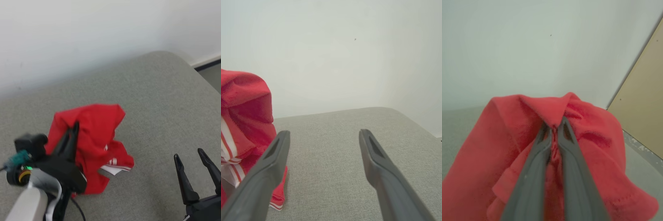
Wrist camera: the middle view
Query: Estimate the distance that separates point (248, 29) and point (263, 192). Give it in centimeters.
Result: 63.2 centimeters
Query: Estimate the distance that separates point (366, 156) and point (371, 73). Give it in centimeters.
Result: 64.9 centimeters
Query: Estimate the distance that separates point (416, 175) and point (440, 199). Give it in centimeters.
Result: 5.0 centimeters
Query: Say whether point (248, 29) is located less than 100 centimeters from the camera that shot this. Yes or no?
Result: yes
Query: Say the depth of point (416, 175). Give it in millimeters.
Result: 287 millimeters
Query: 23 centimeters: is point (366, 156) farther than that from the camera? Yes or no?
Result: no
